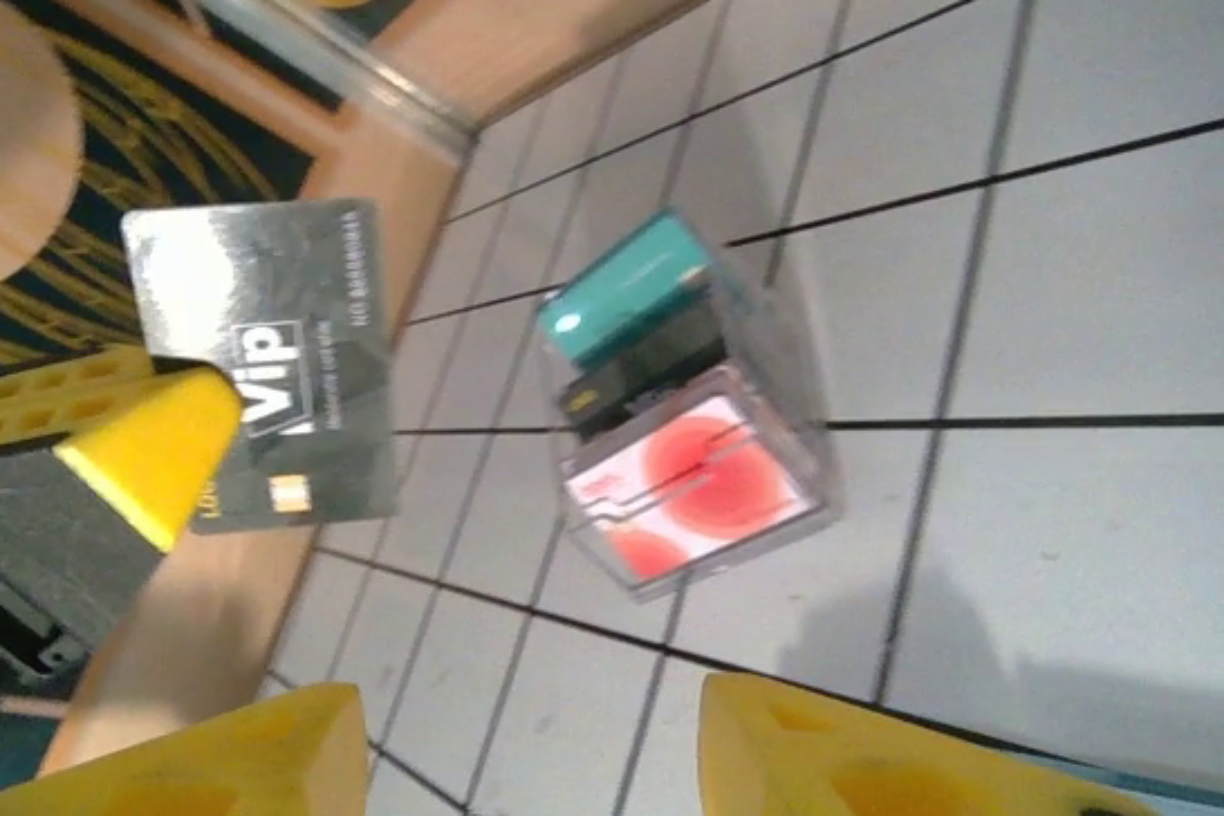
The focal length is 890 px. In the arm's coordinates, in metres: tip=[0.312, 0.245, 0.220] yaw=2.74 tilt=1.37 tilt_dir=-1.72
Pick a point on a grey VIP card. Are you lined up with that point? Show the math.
Grey VIP card: at (270, 379)
Going straight down, the gripper lands: below the image
Gap right in the image: about -0.079 m
Gap up in the image: about 0.111 m
Image right, in the arm's axes = (cos(yaw), sin(yaw)) = (cos(2.74), sin(2.74)) = (-0.920, 0.391)
Image up, in the arm's axes = (-sin(yaw), cos(yaw)) = (-0.391, -0.920)
Move = gap right * image right + gap up * image up = -0.079 * (-0.920, 0.391) + 0.111 * (-0.391, -0.920) = (0.029, -0.133) m
New position = tip + move = (0.312, 0.245) + (0.029, -0.133) = (0.341, 0.112) m
Distance to move = sqrt(0.029^2 + (-0.133)^2) = 0.136 m
Lined up (within 0.02 m)? 0.136 >= 0.02, so no
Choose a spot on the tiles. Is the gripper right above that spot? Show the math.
Tiles: at (1115, 234)
Going straight down, the gripper lands: below the image
Gap right in the image: about 0.066 m
Gap up in the image: about 0.198 m
Image right, in the arm's axes = (cos(yaw), sin(yaw)) = (cos(2.74), sin(2.74)) = (-0.920, 0.391)
Image up, in the arm's axes = (-sin(yaw), cos(yaw)) = (-0.391, -0.920)
Move = gap right * image right + gap up * image up = 0.066 * (-0.920, 0.391) + 0.198 * (-0.391, -0.920) = (-0.138, -0.156) m
New position = tip + move = (0.312, 0.245) + (-0.138, -0.156) = (0.174, 0.089) m
Distance to move = sqrt((-0.138)^2 + (-0.156)^2) = 0.208 m
Lined up (within 0.02 m)? 0.208 >= 0.02, so no
